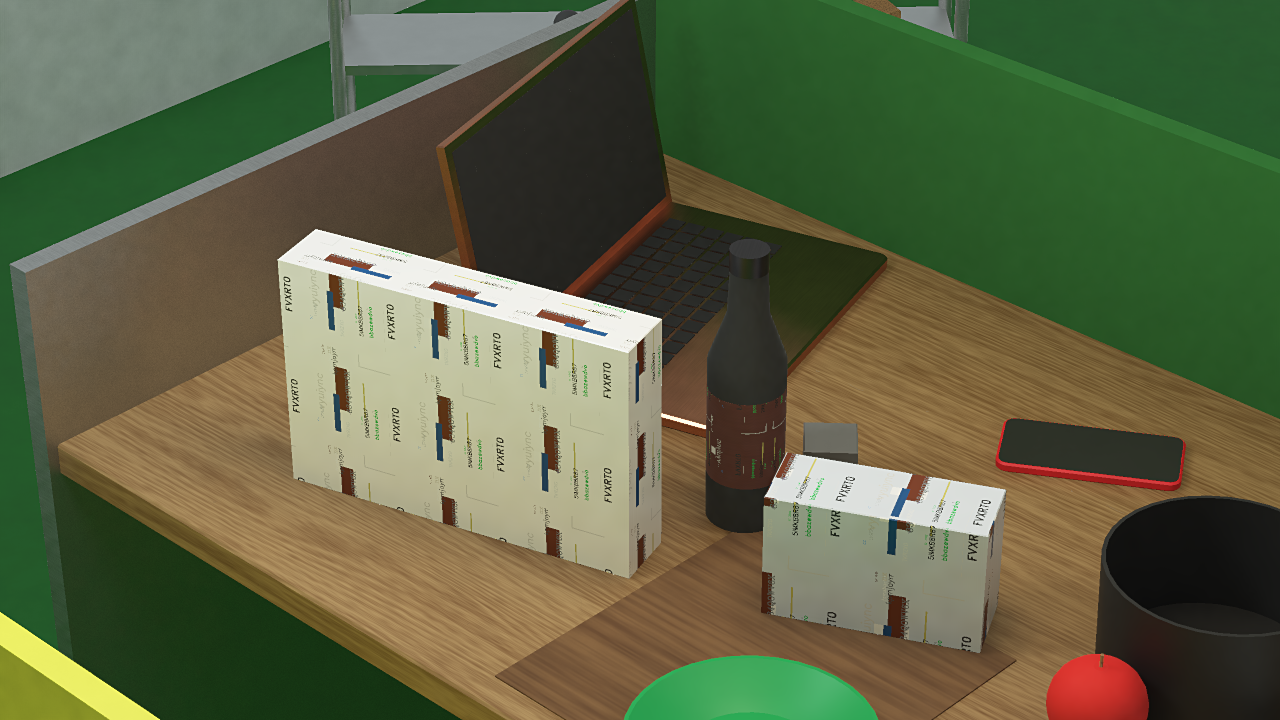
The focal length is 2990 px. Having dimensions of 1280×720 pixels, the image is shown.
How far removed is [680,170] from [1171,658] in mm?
901

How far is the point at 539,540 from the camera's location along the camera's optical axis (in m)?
2.252

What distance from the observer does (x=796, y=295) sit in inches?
100.93

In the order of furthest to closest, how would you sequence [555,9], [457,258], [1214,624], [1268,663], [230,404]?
1. [555,9]
2. [457,258]
3. [230,404]
4. [1214,624]
5. [1268,663]

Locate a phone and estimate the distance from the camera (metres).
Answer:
[1091,454], 2.358 metres

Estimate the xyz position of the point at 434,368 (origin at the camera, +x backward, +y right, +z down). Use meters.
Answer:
(-2.219, -0.152, 0.006)

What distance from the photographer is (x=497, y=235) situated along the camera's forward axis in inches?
96.63

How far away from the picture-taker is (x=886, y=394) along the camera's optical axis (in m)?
2.450

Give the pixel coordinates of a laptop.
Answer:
[615,219]

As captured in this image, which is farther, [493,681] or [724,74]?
[724,74]

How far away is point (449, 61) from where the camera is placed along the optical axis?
3.910 metres

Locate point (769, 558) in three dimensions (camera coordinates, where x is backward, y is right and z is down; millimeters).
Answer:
(-2162, 94, 143)

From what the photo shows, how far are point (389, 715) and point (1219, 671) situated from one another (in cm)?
103.0

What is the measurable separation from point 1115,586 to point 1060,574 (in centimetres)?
17.6

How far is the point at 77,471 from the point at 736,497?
53.4cm

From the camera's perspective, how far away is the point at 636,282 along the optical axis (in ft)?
8.467

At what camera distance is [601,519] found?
2.213 metres

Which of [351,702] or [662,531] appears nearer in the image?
[662,531]

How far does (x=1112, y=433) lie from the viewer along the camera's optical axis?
2.384m
